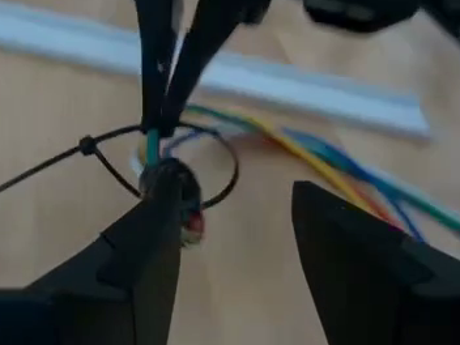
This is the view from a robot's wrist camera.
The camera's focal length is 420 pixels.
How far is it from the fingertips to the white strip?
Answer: 31.5 cm.
